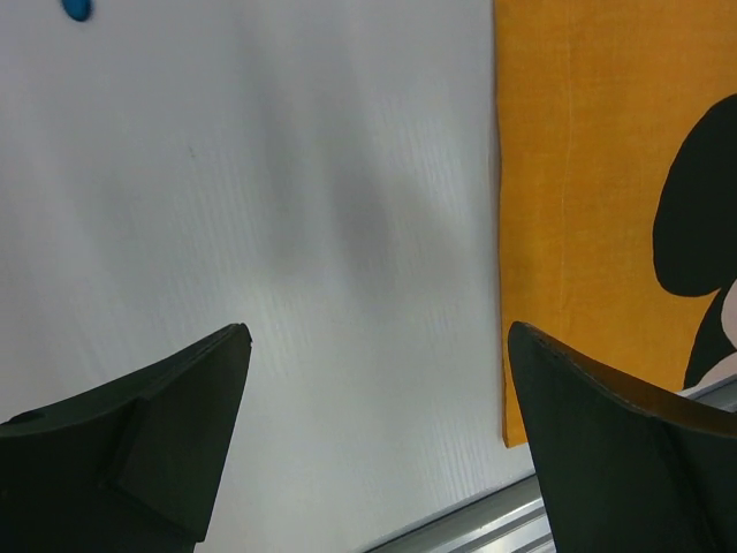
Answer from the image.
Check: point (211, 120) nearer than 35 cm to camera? Yes.
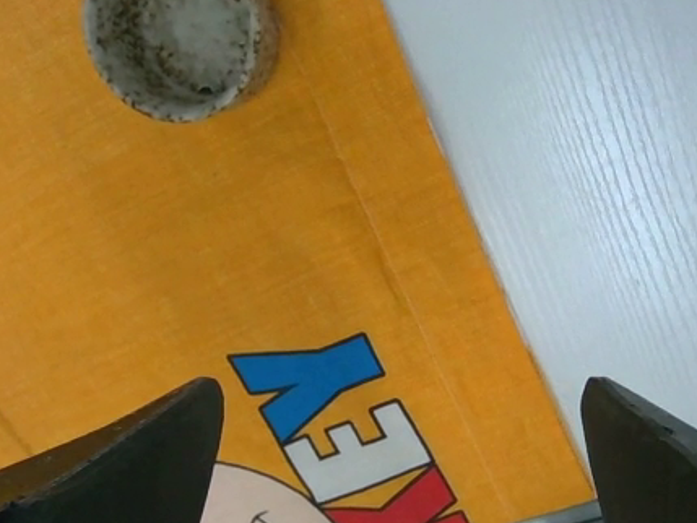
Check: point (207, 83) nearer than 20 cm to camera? No.
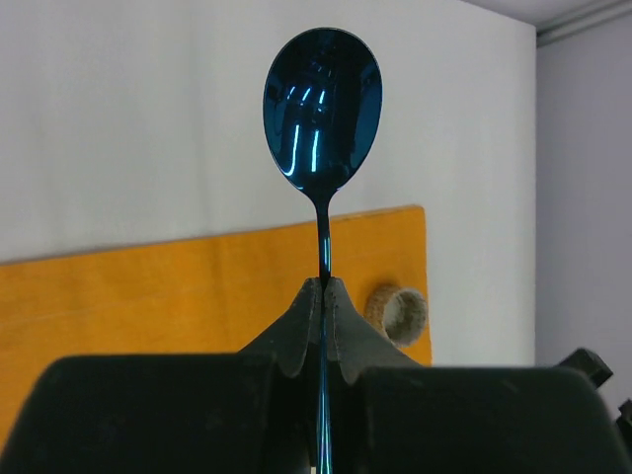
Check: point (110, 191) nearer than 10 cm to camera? No.
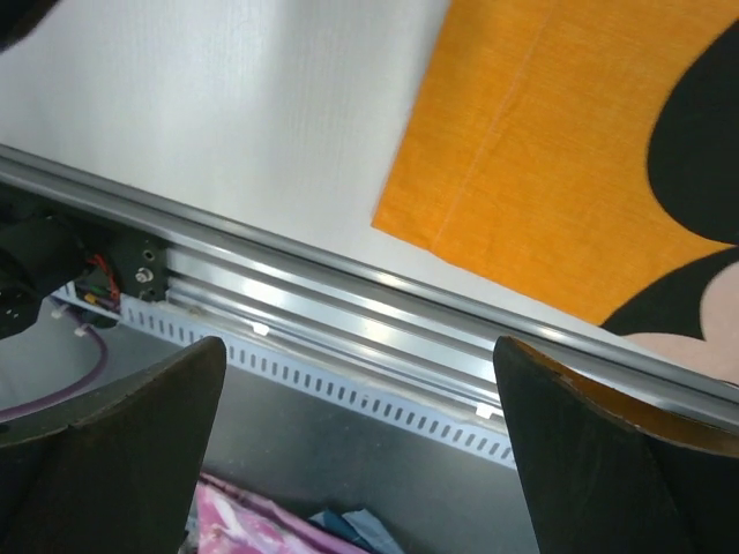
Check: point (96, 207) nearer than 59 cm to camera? Yes.
